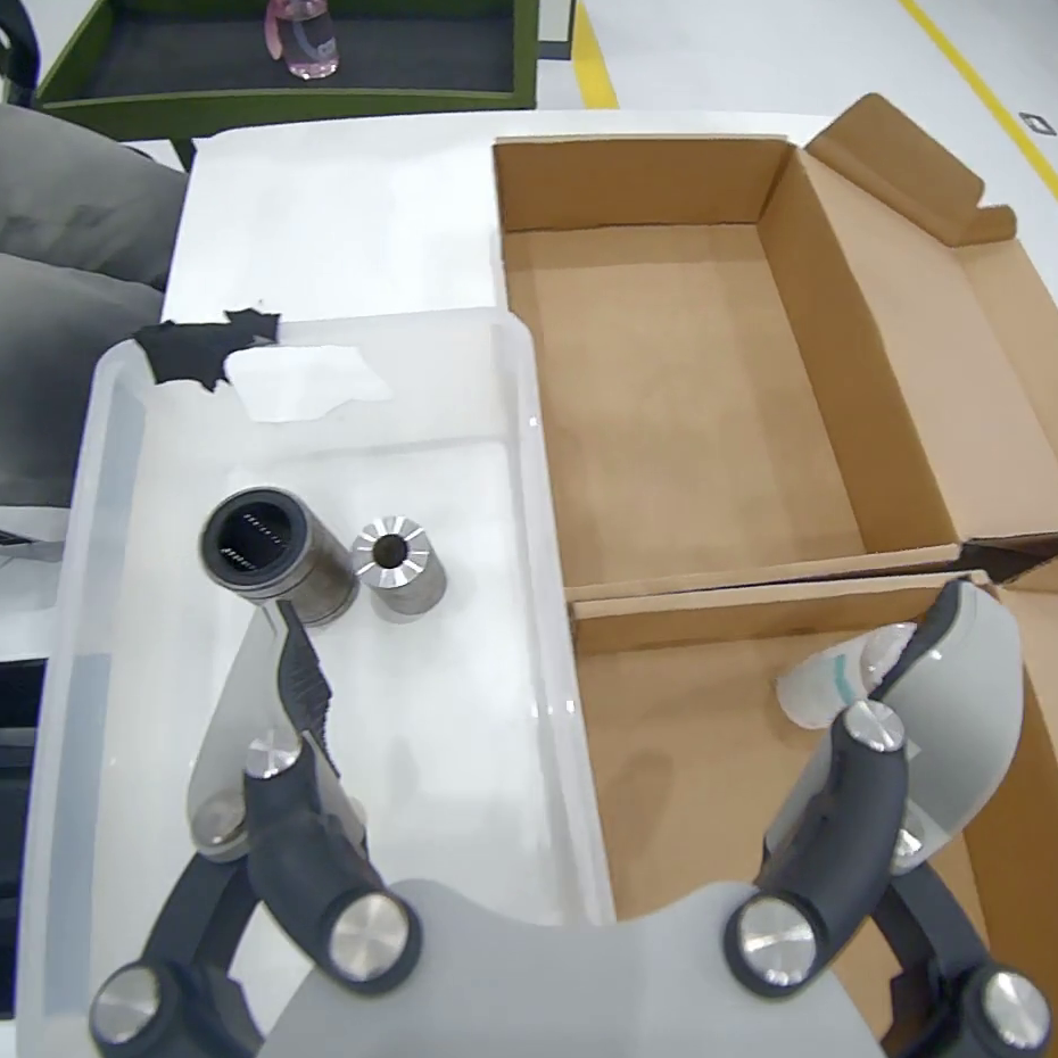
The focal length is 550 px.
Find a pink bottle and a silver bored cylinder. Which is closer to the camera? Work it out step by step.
Pink bottle: pixel (295, 25), depth ≈ 68.9 cm
Silver bored cylinder: pixel (245, 530), depth ≈ 26.3 cm
Comparison: 26.3 < 68.9
Closer to the camera: silver bored cylinder
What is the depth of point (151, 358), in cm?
24.8
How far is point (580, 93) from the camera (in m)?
1.427
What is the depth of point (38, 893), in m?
0.170
